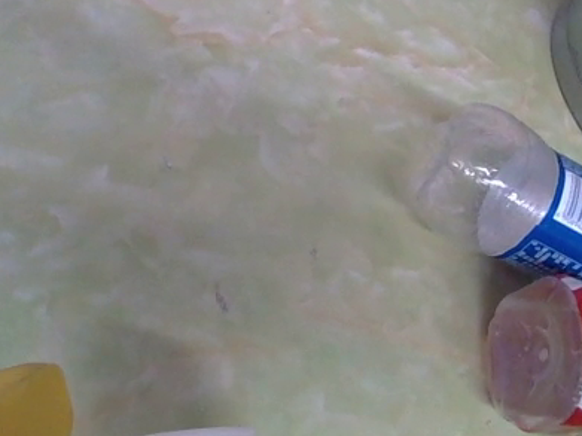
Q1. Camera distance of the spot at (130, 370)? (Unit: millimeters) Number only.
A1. 212

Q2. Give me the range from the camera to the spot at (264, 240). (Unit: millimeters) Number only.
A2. 248

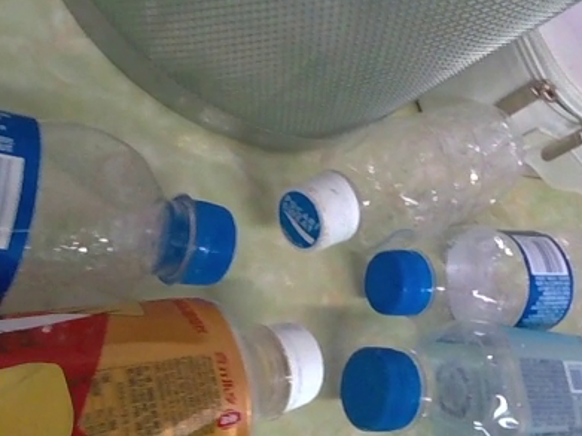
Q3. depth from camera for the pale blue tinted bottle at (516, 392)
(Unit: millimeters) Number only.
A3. 244

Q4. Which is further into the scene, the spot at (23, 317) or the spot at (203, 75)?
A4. spot at (203, 75)

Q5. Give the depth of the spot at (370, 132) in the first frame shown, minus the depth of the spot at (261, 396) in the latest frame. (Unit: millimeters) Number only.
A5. 108

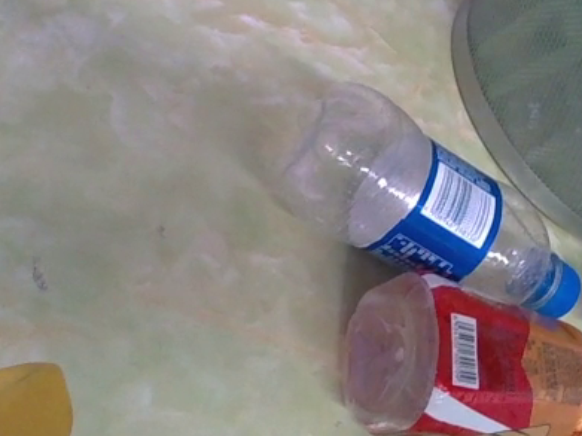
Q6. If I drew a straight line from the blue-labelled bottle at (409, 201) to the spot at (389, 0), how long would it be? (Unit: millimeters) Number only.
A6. 182

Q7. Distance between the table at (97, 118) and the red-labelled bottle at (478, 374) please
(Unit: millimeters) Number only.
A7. 174

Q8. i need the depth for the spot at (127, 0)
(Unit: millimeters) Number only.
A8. 263

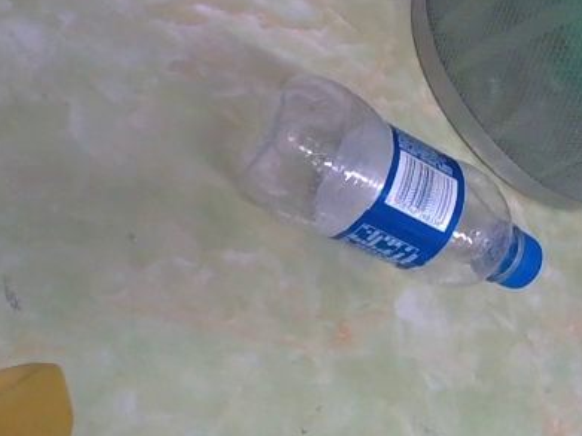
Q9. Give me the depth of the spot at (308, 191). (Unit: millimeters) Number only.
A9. 228

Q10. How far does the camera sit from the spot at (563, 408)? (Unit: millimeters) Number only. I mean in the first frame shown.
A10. 207

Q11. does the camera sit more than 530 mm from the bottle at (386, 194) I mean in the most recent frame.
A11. No

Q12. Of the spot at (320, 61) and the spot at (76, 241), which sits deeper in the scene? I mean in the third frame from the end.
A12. spot at (320, 61)

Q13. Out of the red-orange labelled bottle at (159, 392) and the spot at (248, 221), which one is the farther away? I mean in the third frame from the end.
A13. spot at (248, 221)

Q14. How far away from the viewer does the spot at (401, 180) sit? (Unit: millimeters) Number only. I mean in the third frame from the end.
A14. 253

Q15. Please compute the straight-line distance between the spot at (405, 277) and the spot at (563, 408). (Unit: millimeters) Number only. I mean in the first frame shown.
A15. 84

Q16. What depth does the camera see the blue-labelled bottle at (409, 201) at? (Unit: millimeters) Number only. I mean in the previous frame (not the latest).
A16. 226

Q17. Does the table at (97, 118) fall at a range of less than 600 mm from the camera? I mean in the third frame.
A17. Yes

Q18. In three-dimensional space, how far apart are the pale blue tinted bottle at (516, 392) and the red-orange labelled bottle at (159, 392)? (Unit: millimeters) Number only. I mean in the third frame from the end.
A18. 158

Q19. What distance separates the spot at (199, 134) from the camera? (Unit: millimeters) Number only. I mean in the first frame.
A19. 259

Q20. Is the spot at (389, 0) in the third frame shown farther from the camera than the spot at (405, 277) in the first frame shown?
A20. Yes

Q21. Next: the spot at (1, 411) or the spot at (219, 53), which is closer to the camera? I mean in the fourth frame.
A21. spot at (1, 411)

